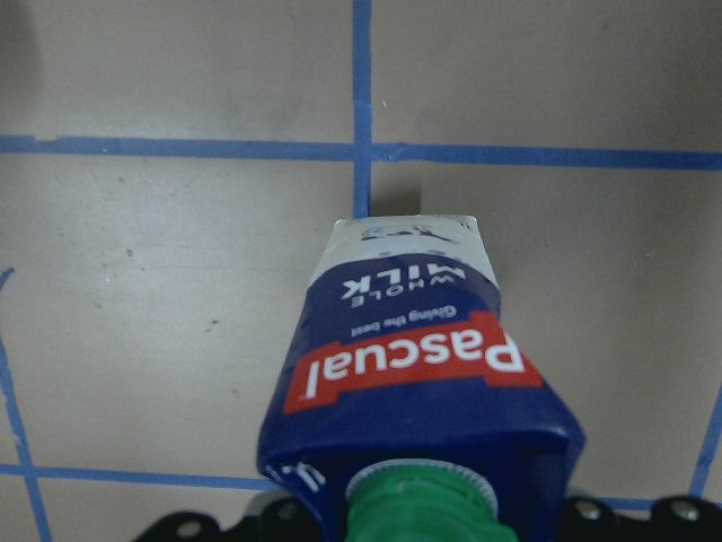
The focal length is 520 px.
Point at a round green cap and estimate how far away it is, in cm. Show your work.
Location: (402, 499)
Endpoints: (349, 500), (495, 500)
Size in the image = 495 - 349 = 146 px
Actual size ≈ 3.2 cm
Distance = focal length × actual size / size in the image = 520 × 3.2 / 146 = 11.4 cm
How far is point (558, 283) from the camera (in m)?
0.32
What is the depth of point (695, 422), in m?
0.35
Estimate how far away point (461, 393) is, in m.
0.12
